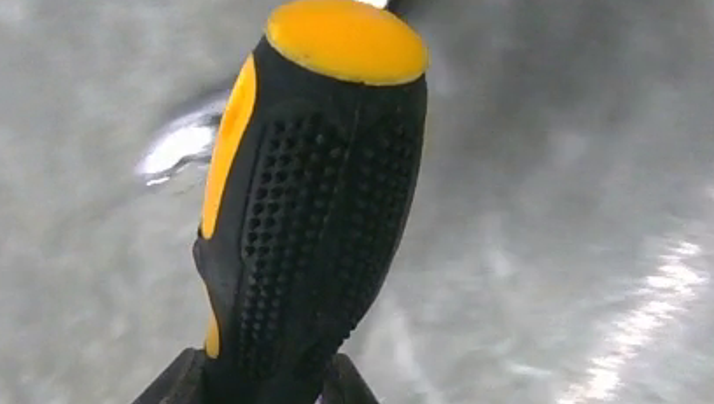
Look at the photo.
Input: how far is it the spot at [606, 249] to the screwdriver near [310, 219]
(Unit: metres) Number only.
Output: 0.084
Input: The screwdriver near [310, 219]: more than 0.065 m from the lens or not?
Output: yes
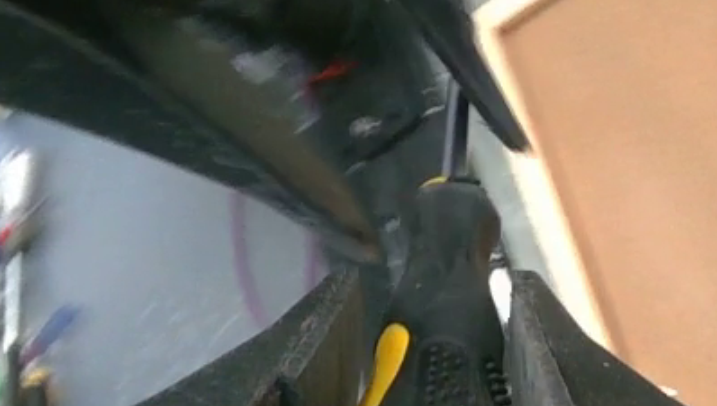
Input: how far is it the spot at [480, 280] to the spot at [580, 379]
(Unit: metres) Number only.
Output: 0.050
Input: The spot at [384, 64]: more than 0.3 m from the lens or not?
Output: yes
